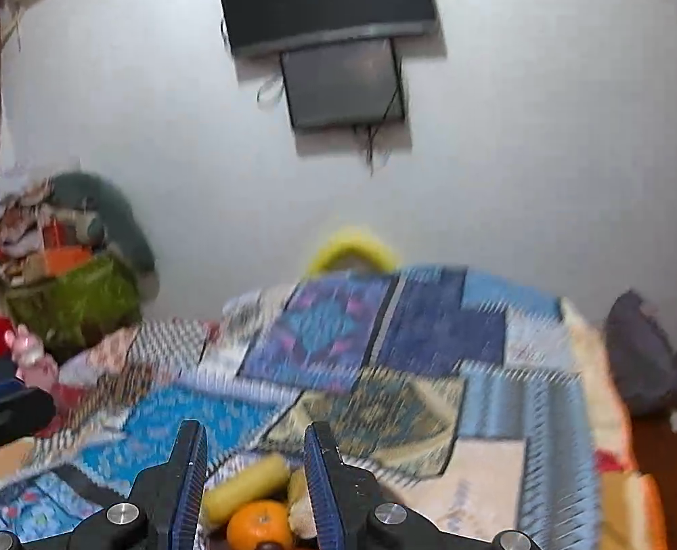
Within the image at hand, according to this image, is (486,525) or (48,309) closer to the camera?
(486,525)

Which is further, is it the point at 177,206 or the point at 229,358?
the point at 177,206

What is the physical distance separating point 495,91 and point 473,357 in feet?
3.57

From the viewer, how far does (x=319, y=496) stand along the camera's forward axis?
0.285 ft

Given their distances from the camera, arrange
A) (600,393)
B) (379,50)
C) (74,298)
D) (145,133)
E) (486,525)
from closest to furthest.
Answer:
(486,525) → (600,393) → (379,50) → (74,298) → (145,133)

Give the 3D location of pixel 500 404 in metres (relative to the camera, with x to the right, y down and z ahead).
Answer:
(0.226, 0.163, 0.519)

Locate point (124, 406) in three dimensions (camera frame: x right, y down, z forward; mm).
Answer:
(-534, 326, 918)

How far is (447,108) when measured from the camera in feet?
4.42

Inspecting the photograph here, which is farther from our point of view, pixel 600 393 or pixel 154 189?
pixel 154 189

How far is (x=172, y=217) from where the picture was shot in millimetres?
1654

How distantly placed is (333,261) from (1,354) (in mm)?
1183

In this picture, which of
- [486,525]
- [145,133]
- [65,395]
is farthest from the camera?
[145,133]

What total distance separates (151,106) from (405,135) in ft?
3.32

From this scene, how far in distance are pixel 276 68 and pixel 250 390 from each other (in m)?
1.23

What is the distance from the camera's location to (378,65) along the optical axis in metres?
1.27

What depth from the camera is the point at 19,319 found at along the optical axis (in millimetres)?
1385

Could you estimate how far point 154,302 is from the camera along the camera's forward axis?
180.7 centimetres

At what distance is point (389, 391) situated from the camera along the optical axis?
56.9cm

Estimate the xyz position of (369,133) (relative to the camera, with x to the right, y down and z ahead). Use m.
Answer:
(0.126, -0.502, 1.428)

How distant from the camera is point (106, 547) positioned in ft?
0.17

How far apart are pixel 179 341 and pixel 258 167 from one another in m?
0.78

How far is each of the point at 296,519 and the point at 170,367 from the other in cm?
80.2

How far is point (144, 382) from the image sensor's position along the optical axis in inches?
37.62
